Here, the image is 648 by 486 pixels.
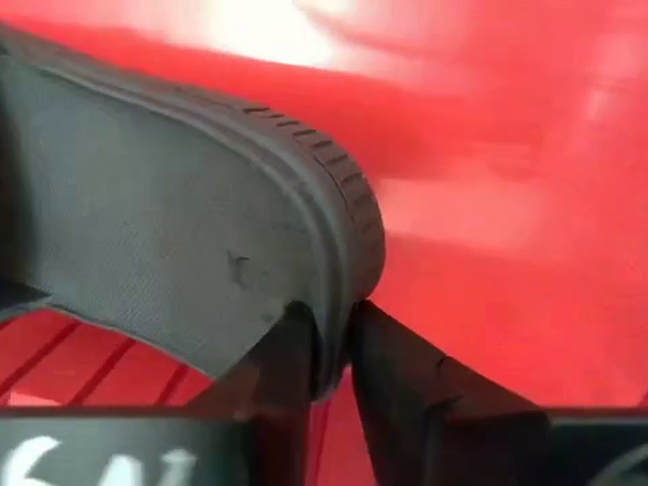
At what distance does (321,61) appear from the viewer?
6.12 inches

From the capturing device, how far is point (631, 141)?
15.0 cm

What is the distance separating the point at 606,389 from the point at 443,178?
11.6 centimetres

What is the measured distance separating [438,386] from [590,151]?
126mm

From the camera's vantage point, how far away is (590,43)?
141 millimetres

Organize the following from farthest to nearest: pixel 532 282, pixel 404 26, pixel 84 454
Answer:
1. pixel 532 282
2. pixel 404 26
3. pixel 84 454

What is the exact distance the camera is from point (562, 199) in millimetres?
161

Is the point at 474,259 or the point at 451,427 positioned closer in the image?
the point at 451,427

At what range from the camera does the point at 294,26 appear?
0.499 feet

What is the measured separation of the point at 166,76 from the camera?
0.167m

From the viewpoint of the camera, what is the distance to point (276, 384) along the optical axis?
6.4 centimetres

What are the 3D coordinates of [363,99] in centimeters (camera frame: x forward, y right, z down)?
(15.8, 1.4, -5.2)

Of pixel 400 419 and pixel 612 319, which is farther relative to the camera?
pixel 612 319

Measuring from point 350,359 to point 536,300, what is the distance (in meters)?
0.110

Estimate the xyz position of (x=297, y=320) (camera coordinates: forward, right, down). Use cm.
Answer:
(9.1, -0.6, 1.6)

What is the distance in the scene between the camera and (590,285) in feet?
0.565

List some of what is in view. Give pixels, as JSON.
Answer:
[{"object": "black slide", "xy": [116, 203]}]

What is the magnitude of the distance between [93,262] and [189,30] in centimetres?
9.4
